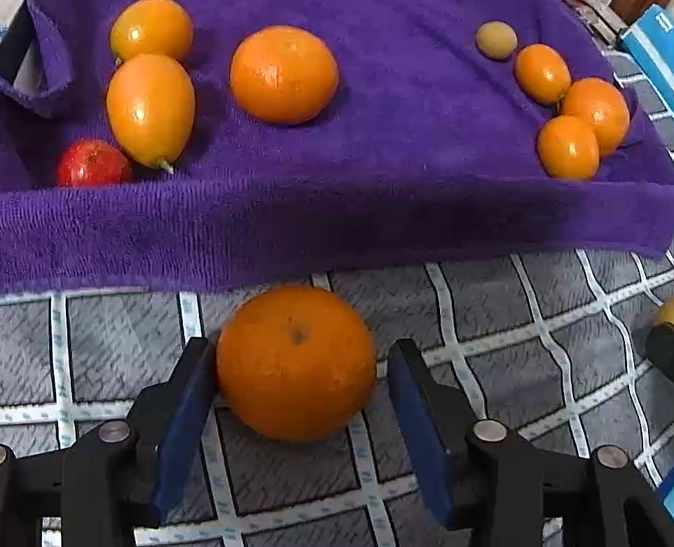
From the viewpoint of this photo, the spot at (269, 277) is 12.9 centimetres away.
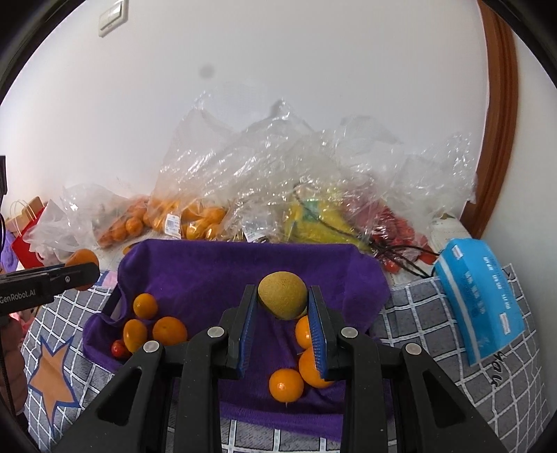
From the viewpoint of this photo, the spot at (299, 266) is 27.5 centimetres away.
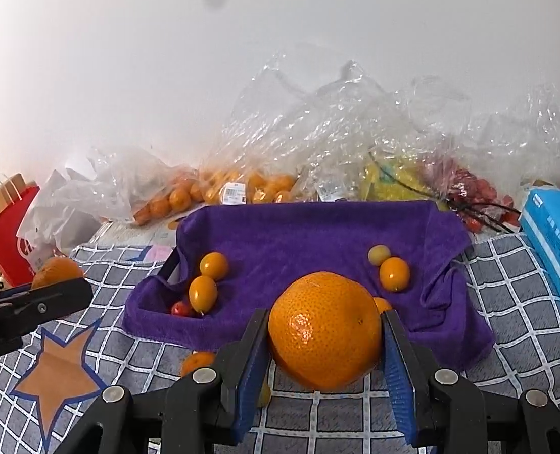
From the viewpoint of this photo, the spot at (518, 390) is 16.5 centimetres away.
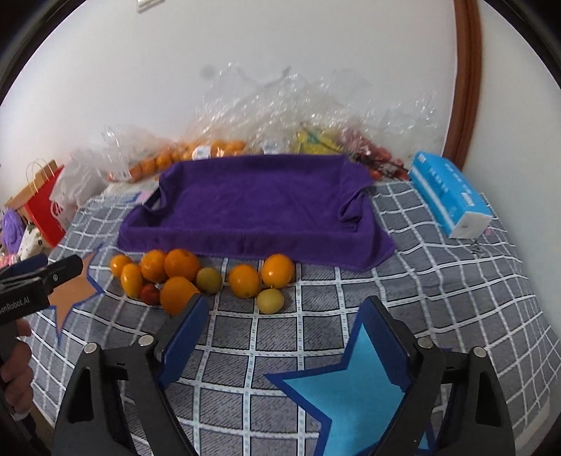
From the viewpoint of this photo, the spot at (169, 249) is 24.6 centimetres away.
